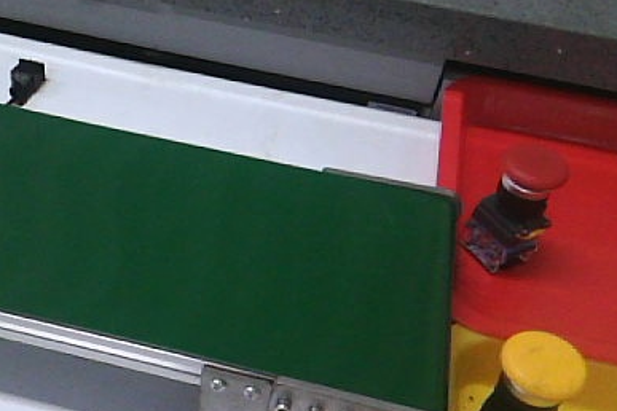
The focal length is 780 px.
[request] If I push the yellow button seen at (x=546, y=370) from its left side, will it move toward the centre or away from the centre of the photo?
[reply] away from the centre
[request] If something struck the red cap seen at (x=536, y=168) on its left as seen in the photo, would the red cap seen at (x=536, y=168) move toward the middle or the edge of the frame?
[reply] the edge
[request] If this picture were rotated 90 degrees counterclockwise, which of the red cap seen at (x=536, y=168) or the yellow button seen at (x=546, y=370) would be further left?
[reply] the red cap
